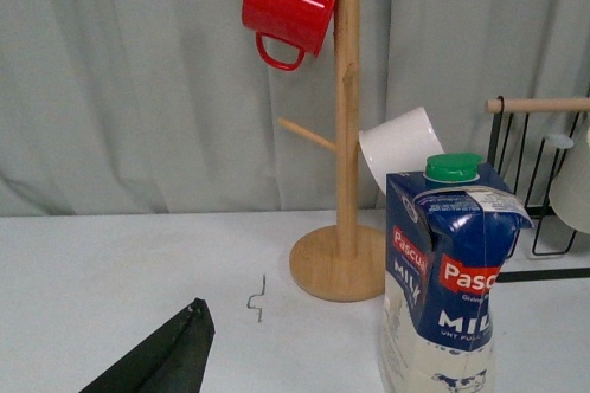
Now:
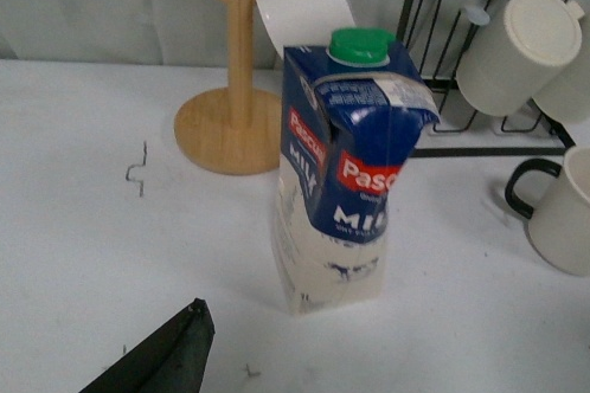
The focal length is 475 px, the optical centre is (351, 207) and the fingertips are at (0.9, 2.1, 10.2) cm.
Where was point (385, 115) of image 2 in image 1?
[479, 219]
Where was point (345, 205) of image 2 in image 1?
[448, 308]
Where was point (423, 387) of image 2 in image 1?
out of view
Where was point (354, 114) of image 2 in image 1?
[451, 220]
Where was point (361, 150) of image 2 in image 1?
[460, 252]
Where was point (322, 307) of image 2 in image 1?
out of view
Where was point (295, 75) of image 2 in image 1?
[397, 196]
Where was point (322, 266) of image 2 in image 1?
[430, 378]
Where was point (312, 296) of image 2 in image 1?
out of view
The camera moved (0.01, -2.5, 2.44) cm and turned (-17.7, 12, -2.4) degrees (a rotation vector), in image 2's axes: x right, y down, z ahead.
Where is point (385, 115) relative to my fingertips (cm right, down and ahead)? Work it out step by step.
Match in image 1: (479, 219)
Lens distortion: small
With the camera's turn undone = (479, 219) rotated by (17.7, -12, 2.4) degrees = (381, 74)
Shift in y = 74 - 115 = -41 px
Pixels from centre = 74 - 207 = -133 px
Depth = (focal length * move down - pixels from centre * move ahead) / shift = (475 * (-2.5) - (-133) * 2.44) / (-41) = (-1187.5 - (-324.52)) / (-41) = -862.98 / (-41) = 21.0 cm
Right of the camera = (x - centre x) * depth / focal length = (385 - 351) * 21.0 / 475 = 1.5 cm
Down from the camera = (y - centre y) * depth / focal length = (115 - 207) * 21.0 / 475 = -4.1 cm
Offset = (right, down, depth) - fingertips = (1.5, -4.1, 21.0) - (0.9, 2.1, 10.2) = (0.6, -6.2, 10.8) cm
Between the fingers? no
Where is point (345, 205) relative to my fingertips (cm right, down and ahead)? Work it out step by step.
Match in image 1: (448, 308)
Lens distortion: small
With the camera's turn undone = (448, 308) rotated by (17.7, -12, 2.4) degrees = (345, 160)
Shift in y = 160 - 205 = -45 px
Pixels from centre = 160 - 207 = -47 px
Depth = (focal length * move down - pixels from centre * move ahead) / shift = (475 * (-2.5) - (-47) * 2.44) / (-45) = (-1187.5 - (-114.68)) / (-45) = -1072.82 / (-45) = 23.8 cm
Right of the camera = (x - centre x) * depth / focal length = (345 - 351) * 23.8 / 475 = -0.3 cm
Down from the camera = (y - centre y) * depth / focal length = (205 - 207) * 23.8 / 475 = -0.1 cm
Offset = (right, down, depth) - fingertips = (-0.3, -0.1, 23.8) - (0.9, 2.1, 10.2) = (-1.2, -2.2, 13.6) cm
Between the fingers? no
